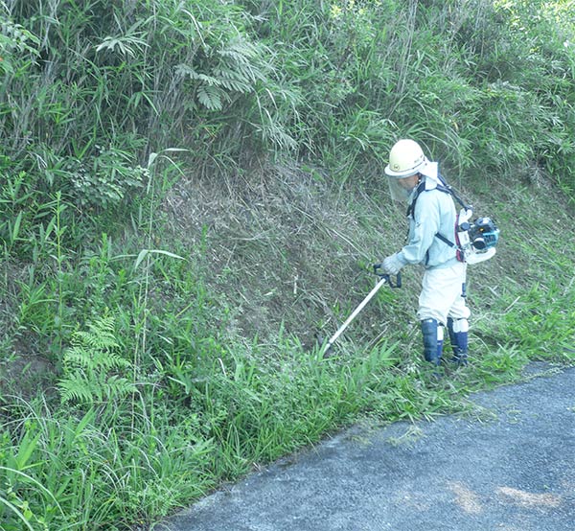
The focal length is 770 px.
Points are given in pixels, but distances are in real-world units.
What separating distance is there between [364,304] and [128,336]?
2052 millimetres

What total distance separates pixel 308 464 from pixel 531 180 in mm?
6354

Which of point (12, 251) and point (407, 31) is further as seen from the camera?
point (407, 31)

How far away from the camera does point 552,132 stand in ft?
32.7

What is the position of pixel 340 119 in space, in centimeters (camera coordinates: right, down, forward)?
(54, -150, 788)

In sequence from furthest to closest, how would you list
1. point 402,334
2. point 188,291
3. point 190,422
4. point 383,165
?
point 383,165 → point 402,334 → point 188,291 → point 190,422

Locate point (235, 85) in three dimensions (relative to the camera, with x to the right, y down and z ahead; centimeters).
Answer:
(-41, -140, 601)

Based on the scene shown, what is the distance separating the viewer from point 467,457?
4973 millimetres

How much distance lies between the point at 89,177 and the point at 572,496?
3730mm

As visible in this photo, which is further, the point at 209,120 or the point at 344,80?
the point at 344,80

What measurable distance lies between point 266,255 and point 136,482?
275 cm

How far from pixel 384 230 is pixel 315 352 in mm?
2231

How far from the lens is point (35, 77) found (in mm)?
5289

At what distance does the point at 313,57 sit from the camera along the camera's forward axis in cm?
761

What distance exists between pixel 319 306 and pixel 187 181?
152cm

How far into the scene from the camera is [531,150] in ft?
31.1

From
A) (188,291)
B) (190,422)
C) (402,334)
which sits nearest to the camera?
(190,422)

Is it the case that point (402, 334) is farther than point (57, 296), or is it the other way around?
point (402, 334)

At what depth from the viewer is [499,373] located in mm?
6441

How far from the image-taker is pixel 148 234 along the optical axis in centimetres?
581

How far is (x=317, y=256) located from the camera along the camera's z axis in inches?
269

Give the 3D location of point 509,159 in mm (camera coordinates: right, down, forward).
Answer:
(2748, -1312, 9531)

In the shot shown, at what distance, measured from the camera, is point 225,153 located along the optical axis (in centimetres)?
666
